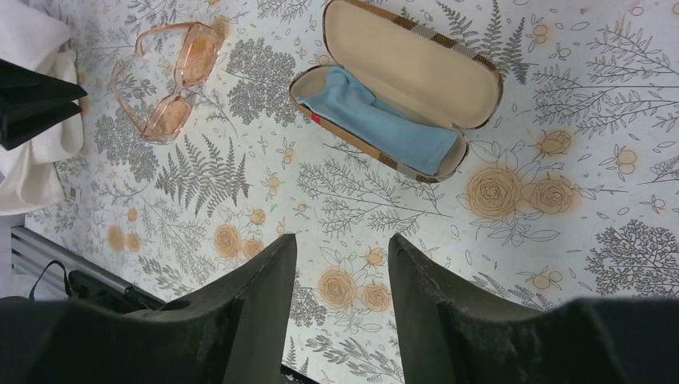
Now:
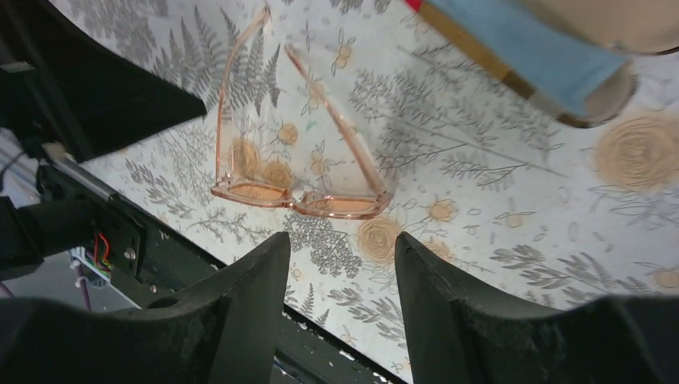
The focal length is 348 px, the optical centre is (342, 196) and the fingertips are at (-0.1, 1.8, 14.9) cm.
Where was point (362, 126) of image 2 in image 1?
[308, 202]
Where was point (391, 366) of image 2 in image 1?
out of view
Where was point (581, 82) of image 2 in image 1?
[435, 150]
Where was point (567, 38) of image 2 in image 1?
[422, 125]
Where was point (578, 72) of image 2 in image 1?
[430, 146]
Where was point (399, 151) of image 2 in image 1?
[337, 217]
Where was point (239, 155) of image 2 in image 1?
[225, 238]
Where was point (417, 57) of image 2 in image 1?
[337, 149]
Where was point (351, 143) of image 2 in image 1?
[303, 216]
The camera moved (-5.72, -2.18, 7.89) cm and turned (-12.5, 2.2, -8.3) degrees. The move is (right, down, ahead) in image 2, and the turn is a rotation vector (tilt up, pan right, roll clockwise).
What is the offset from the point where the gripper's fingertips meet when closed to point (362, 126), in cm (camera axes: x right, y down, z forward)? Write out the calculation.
In image 1: (308, 202)
Lens distortion: small
Without the rotation = (308, 202) rotated by (12.5, -2.2, 8.3) degrees = (299, 119)
Shift in x = 299 − 362 = -63 px
Pixels from centre = 299 − 342 = -43 px
Depth = (focal length × move right − pixels from centre × move ahead) / shift = (348 × (-5.72) − (-43) × 7.89) / (-63) = (-1990.56 − (-339.27)) / (-63) = -1651.29 / (-63) = 26.2 cm
Right of the camera = (x − centre x) × depth / focal length = (362 − 342) × 26.2 / 348 = 1.5 cm
Down from the camera = (y − centre y) × depth / focal length = (126 − 196) × 26.2 / 348 = -5.3 cm
From the fingertips = (right, down, depth) − fingertips = (1.5, -5.3, 26.2) − (-0.1, 1.8, 14.9) = (1.6, -7.1, 11.3) cm
Between the fingers? no
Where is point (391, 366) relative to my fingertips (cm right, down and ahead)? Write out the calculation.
In image 1: out of view, so can't triangulate
Depth ≈ 29.9 cm
Right of the camera ≈ 4.2 cm
Down from the camera ≈ 14.8 cm
From the fingertips = (right, down, depth) − fingertips = (4.2, 14.8, 29.9) − (-0.1, 1.8, 14.9) = (4.3, 13.0, 15.0) cm
Between the fingers? no
